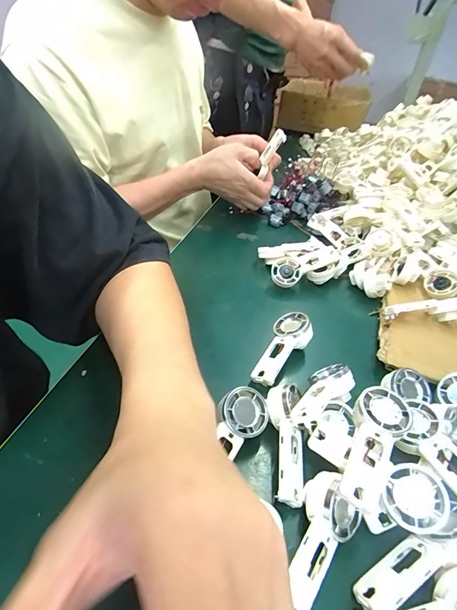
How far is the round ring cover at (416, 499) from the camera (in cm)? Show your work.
Edges: (417, 464), (417, 535)
Real size ≈ 4.6 cm
Size in the image = 535 − 464 = 71 px
Focal length ≈ 340 px
Depth = focal length × real size / size in the image = 340 × 4.6 / 71 = 22.0 cm
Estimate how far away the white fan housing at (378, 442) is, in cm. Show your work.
Edges: (392, 392), (346, 500)
Real size ≈ 8.4 cm
Size in the image = √((392 − 346)² + (500 − 392)²) = 117 px
Depth = focal length × real size / size in the image = 340 × 8.4 / 117 = 24.4 cm
